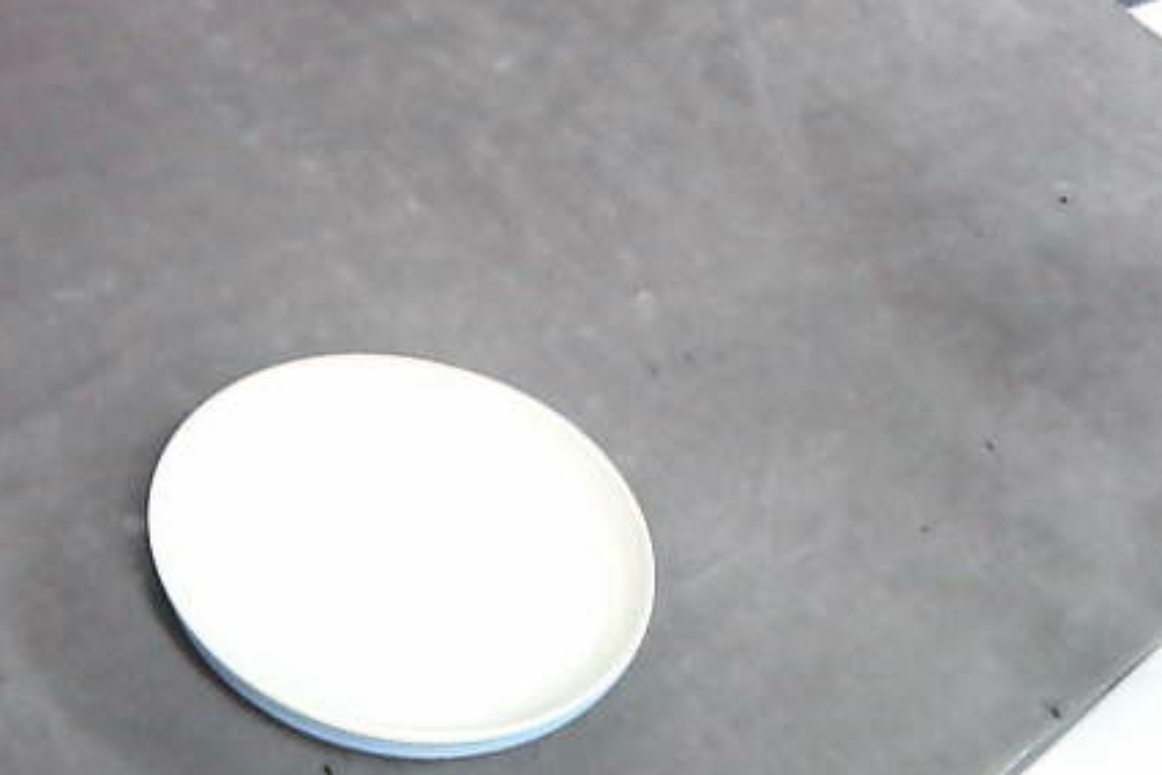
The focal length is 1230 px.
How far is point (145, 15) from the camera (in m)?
0.71
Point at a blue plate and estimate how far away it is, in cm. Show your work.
Position in the image: (312, 719)
Opposite edges: (150, 482), (643, 630)
Size in the image = sqrt((643 - 150)^2 + (630 - 482)^2) = 515 px
True size ≈ 20.8 cm
Depth = focal length * true size / size in the image = 1230 * 20.8 / 515 = 49.7 cm
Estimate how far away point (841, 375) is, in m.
0.66
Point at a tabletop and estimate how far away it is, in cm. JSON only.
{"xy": [898, 320], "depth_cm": 70.1}
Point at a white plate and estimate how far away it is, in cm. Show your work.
Position in the image: (402, 547)
Opposite edges: (152, 474), (641, 637)
Size in the image = sqrt((641 - 152)^2 + (637 - 474)^2) = 515 px
True size ≈ 20.8 cm
Depth = focal length * true size / size in the image = 1230 * 20.8 / 515 = 49.7 cm
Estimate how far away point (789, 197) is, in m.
0.75
